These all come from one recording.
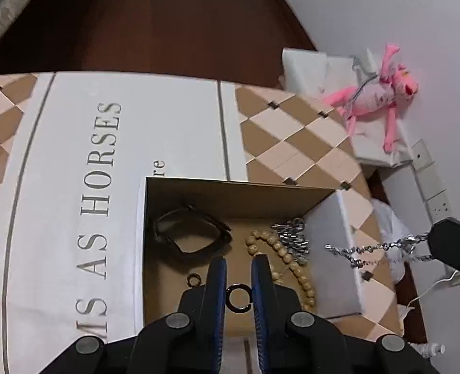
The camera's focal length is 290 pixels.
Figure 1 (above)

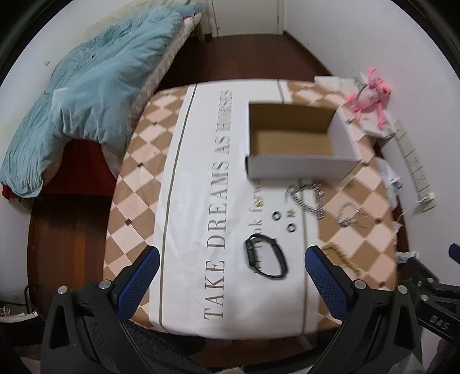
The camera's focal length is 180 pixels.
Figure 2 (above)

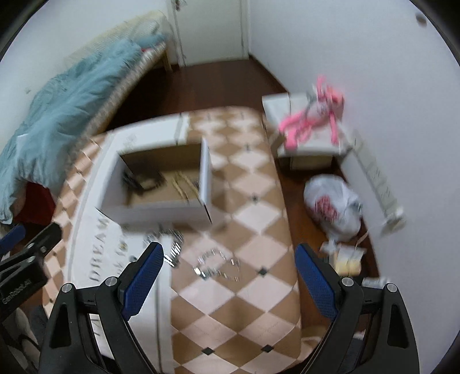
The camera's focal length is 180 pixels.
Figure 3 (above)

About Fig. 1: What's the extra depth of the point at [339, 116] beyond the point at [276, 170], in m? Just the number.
0.084
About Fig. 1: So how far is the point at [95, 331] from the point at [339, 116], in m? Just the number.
0.427
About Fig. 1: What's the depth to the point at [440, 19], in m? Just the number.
0.583
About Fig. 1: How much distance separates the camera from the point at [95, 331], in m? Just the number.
0.210
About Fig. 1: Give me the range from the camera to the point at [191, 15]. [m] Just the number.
1.205
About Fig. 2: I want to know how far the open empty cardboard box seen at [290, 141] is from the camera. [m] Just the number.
0.316
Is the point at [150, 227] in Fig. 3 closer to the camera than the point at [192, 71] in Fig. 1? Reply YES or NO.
YES
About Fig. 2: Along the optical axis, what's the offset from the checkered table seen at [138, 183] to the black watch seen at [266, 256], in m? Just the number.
-0.067
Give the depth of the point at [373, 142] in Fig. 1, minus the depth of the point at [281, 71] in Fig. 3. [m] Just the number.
-0.321
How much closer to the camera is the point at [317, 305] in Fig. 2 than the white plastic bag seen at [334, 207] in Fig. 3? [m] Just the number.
0.338
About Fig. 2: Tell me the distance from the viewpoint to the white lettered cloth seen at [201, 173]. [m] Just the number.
0.309
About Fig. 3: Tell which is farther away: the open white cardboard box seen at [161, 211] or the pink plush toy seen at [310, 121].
pink plush toy
